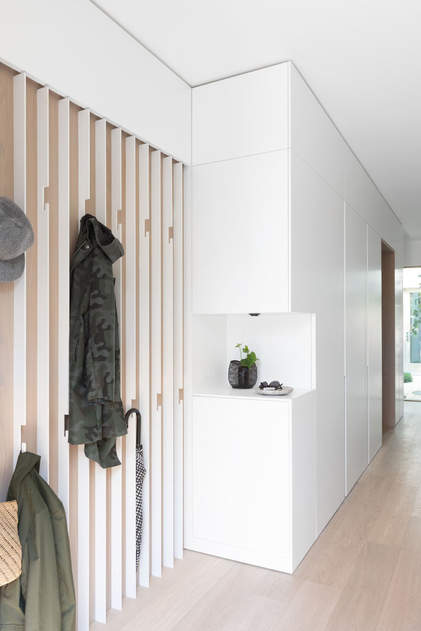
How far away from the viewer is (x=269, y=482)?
2.62 meters

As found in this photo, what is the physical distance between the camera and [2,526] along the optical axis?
5.19 ft

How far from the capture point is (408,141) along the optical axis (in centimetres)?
379

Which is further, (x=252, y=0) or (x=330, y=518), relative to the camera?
(x=330, y=518)

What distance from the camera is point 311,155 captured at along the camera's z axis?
294 cm

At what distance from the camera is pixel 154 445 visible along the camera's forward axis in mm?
2590

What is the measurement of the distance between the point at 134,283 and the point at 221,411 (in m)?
0.88

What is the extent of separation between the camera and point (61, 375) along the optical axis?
200cm

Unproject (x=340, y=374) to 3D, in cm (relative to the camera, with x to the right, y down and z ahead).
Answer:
(93, 42, 353)

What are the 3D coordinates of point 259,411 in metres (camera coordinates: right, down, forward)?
(0.26, 0.52, 2.65)

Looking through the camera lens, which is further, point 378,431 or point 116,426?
point 378,431

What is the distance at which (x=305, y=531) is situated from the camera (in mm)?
2748

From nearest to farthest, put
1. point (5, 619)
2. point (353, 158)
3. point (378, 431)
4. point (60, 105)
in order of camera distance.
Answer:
1. point (5, 619)
2. point (60, 105)
3. point (353, 158)
4. point (378, 431)

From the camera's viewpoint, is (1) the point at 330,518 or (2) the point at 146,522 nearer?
(2) the point at 146,522

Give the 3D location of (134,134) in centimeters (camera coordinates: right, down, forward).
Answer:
(-37, -88, 239)

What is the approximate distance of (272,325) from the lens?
3.10 metres

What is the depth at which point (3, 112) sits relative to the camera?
5.84ft

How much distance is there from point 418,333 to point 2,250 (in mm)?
8134

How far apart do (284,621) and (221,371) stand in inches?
55.7

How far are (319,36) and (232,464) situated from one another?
225 centimetres

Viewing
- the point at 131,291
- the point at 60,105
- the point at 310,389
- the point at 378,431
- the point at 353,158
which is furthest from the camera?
the point at 378,431

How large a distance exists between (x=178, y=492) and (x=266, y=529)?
1.76 feet

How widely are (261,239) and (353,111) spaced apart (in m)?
1.27
